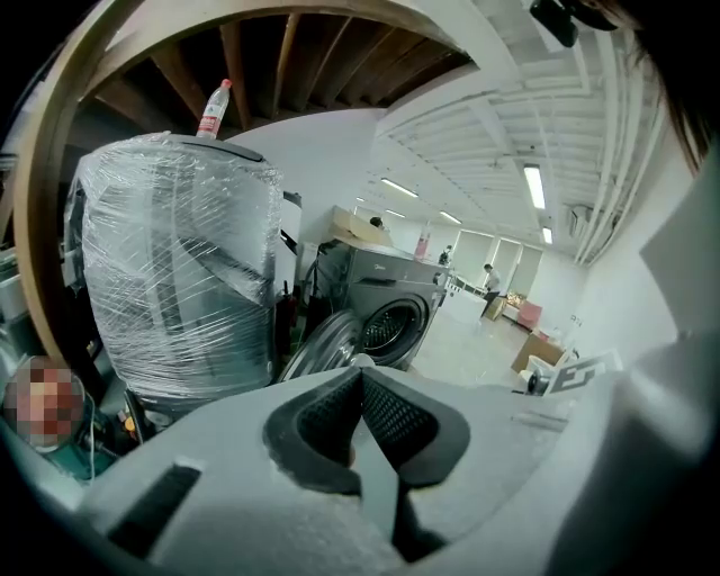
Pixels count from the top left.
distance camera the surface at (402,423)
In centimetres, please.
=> approximately 7.0 centimetres
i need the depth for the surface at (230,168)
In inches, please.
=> approximately 12.1 inches
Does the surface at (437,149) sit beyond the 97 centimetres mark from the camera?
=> yes
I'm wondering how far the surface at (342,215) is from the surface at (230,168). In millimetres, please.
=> approximately 1322 millimetres
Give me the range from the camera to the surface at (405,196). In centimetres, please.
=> approximately 484.1 centimetres
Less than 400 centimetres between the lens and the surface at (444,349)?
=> yes
